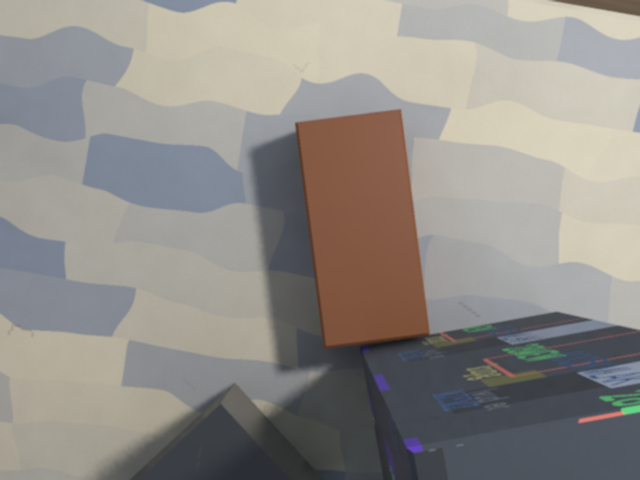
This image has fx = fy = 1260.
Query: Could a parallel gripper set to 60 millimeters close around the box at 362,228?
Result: yes
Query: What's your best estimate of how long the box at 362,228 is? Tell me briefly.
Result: Somewhere around 66 millimeters.
